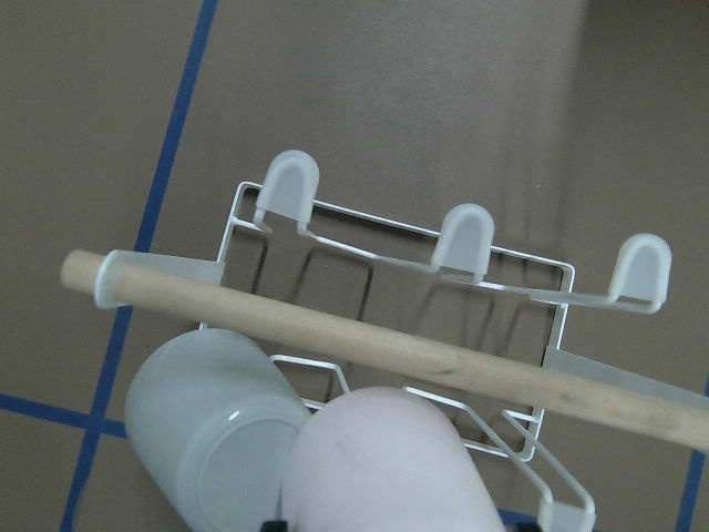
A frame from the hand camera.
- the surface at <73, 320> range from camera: 33.6 cm.
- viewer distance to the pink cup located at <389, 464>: 14.4 cm.
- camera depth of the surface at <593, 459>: 34.6 cm.
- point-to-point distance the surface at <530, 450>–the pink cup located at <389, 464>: 23.7 cm.
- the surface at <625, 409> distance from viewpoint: 17.2 cm.
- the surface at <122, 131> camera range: 34.2 cm.
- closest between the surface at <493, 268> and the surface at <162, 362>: The surface at <162, 362>.
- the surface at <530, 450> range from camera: 34.4 cm.
